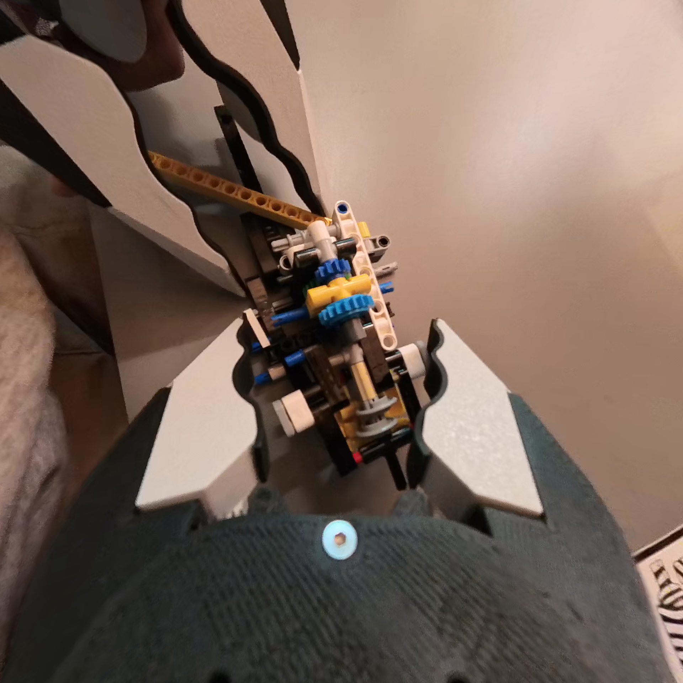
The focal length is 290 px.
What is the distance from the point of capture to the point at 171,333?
0.484 ft

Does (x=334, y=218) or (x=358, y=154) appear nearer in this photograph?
(x=334, y=218)

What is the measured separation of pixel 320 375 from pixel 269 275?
0.209 ft

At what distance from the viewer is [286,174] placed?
17.3cm

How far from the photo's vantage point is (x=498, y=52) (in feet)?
0.707

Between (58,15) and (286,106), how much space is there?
67 mm

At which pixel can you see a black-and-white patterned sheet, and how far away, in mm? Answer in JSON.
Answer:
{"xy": [665, 591], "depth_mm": 165}

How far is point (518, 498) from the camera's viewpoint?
6.0 centimetres

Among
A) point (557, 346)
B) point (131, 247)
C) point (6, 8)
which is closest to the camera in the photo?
point (6, 8)

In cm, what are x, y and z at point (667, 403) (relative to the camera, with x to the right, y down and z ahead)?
(21.4, 4.1, 18.8)

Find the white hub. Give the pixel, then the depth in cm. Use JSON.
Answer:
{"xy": [412, 360], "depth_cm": 12.4}

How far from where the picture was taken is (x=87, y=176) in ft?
0.310

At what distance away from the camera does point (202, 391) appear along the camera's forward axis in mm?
86

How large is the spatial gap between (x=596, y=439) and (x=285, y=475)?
18.7 centimetres

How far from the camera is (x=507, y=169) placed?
199 millimetres

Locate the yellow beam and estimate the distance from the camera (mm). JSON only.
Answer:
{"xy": [229, 190], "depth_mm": 143}

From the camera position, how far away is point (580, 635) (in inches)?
1.57

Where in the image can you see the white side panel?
(255, 328)

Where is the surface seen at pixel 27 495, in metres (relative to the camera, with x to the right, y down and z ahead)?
(-0.128, 0.063, 0.117)

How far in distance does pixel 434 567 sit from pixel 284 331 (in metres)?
0.114

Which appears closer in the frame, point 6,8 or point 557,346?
point 6,8
